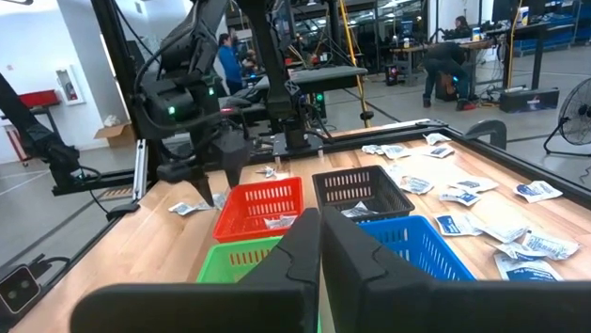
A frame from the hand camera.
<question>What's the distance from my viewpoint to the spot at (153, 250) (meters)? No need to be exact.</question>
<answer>0.5 metres</answer>
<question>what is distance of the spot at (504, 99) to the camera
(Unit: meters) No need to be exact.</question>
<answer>3.0 metres</answer>
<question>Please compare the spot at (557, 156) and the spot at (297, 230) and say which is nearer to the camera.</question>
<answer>the spot at (297, 230)</answer>
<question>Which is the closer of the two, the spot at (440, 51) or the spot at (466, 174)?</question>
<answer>the spot at (466, 174)</answer>
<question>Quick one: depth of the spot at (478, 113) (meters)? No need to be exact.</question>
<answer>2.9 metres</answer>
